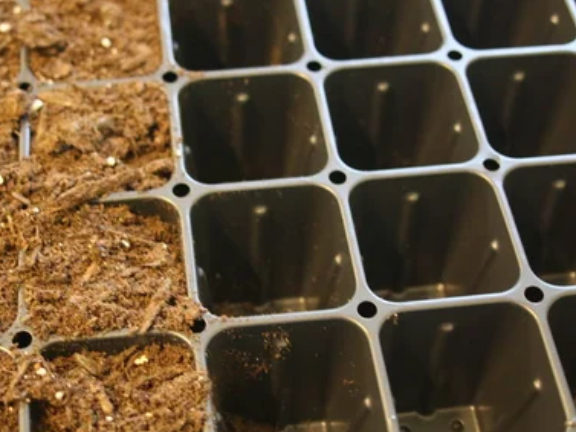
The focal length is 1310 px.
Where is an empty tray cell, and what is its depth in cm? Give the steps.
Pixel: (471, 382)
Edges: (381, 341), (564, 420)
Span in the image = sqrt((564 - 381)**2 + (420 - 341)**2) = 199 px
Actual span ~ 4.4 cm
Distance from the camera = focal length * actual span / span in the image = 1310 * 4.4 / 199 = 29.0 cm
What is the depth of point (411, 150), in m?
0.335
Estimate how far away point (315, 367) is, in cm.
28.5
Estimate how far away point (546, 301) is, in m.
0.278
